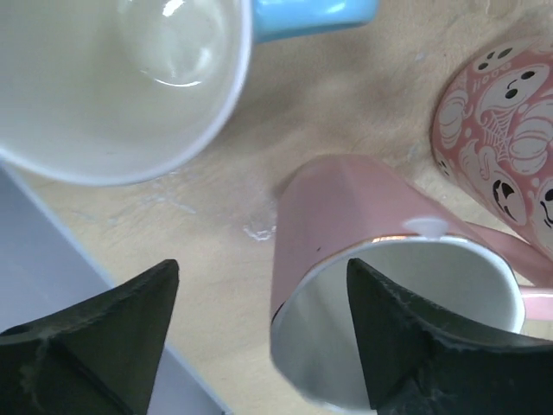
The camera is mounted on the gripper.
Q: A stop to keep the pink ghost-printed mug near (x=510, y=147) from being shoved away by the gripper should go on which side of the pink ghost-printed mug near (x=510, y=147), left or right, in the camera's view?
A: right
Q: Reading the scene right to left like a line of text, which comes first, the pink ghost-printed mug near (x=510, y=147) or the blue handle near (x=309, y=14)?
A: the pink ghost-printed mug
